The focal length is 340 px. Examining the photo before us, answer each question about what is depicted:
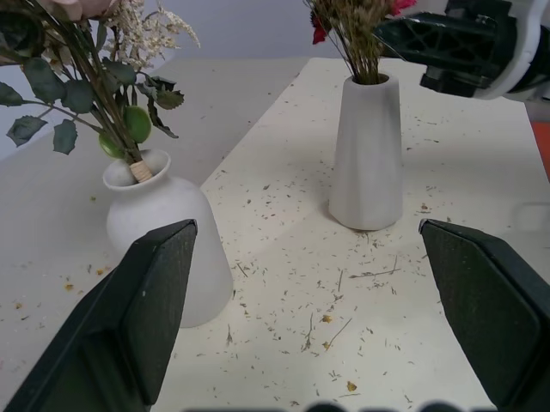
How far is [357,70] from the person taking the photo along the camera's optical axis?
272mm

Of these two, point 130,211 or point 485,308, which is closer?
point 485,308

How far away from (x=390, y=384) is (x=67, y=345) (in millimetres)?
228

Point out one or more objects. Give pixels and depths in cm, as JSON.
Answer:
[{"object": "bottle vase", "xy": [203, 266], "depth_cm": 25.3}]

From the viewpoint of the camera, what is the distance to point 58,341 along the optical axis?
0.057 meters

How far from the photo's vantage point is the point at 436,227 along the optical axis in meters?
0.095

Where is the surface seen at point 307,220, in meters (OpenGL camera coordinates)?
(0.035, -0.013, -0.365)

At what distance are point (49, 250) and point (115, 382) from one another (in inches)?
15.33

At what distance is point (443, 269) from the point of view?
9.1 cm

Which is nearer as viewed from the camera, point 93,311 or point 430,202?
point 93,311

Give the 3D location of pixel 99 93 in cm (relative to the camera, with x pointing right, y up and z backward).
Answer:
(-10.8, 7.1, -20.6)

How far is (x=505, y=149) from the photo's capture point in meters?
0.417

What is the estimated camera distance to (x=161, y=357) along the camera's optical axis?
74 mm

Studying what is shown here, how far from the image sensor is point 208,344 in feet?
0.881

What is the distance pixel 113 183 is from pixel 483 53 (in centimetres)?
24.4

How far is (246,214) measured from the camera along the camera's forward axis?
0.385m

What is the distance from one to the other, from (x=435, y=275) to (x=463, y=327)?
0.70 inches
